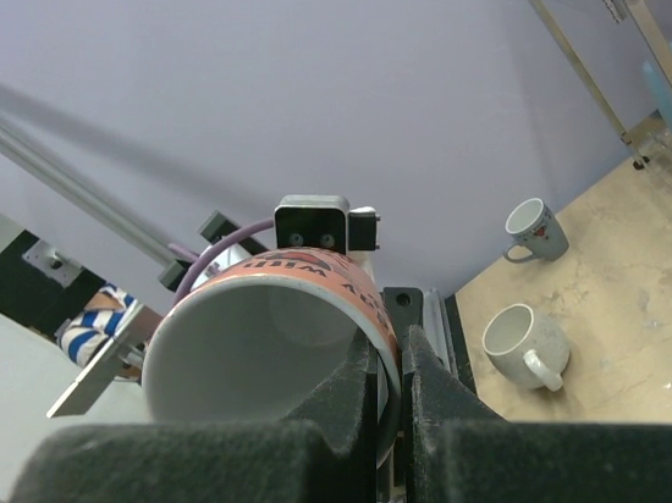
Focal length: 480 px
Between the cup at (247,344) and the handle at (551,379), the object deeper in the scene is the handle.
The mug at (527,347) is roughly 10.8 centimetres across.
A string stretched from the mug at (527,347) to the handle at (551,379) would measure 4.5 centimetres.
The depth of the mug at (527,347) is 56.7 centimetres.
